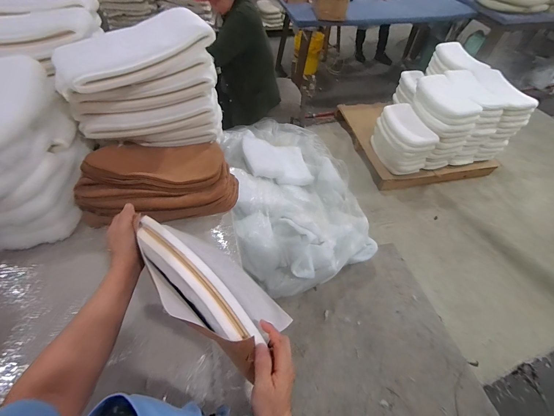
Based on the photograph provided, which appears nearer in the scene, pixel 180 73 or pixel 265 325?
pixel 265 325

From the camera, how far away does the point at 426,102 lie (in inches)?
69.95

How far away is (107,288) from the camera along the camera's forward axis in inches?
18.22

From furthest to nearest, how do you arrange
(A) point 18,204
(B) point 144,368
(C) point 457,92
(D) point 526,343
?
(C) point 457,92 > (D) point 526,343 > (A) point 18,204 > (B) point 144,368

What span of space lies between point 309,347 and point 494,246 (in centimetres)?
140.9

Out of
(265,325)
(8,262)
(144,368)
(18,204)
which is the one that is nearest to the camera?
(265,325)

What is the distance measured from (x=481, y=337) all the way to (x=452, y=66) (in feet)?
6.661

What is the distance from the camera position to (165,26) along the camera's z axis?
2.796 ft

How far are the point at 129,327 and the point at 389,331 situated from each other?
125.6cm

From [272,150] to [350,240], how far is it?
0.728 meters

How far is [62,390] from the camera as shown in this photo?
1.181 ft

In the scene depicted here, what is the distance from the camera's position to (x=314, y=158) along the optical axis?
1.887m

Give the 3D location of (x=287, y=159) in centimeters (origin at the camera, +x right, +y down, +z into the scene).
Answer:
(6.6, -31.9, 172.4)

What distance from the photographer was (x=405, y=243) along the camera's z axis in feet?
5.731

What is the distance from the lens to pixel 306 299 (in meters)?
1.485

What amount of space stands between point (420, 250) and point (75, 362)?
1814 millimetres

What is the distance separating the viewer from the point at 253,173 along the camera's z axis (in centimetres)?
145.4

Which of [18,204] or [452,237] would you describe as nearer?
[18,204]

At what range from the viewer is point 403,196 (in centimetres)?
188.0

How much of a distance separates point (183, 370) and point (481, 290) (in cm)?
167.4

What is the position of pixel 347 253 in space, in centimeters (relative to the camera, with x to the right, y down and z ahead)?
(39.1, 25.5, 145.3)

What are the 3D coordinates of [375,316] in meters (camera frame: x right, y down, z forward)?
(0.540, 0.594, 1.429)

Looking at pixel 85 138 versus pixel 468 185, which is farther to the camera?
pixel 468 185
